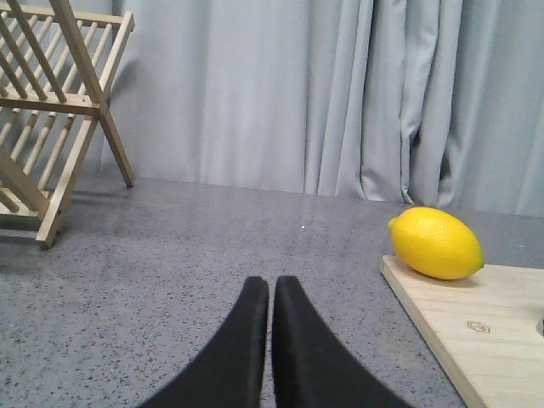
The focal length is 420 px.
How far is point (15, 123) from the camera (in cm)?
55.8
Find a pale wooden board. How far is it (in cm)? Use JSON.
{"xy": [494, 367], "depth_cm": 28.2}
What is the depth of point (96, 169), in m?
0.761
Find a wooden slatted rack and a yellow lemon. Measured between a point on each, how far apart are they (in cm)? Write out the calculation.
Wooden slatted rack: at (49, 67), depth ≈ 47.2 cm
Yellow lemon: at (431, 240), depth ≈ 39.0 cm
Offset across the image ≈ 43.5 cm
Depth offset = 47.2 - 39.0 = 8.2 cm
Total distance = √(offset across the image² + depth offset²) = √(43.5² + 8.2²) = 44.3 cm
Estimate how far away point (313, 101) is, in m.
0.767
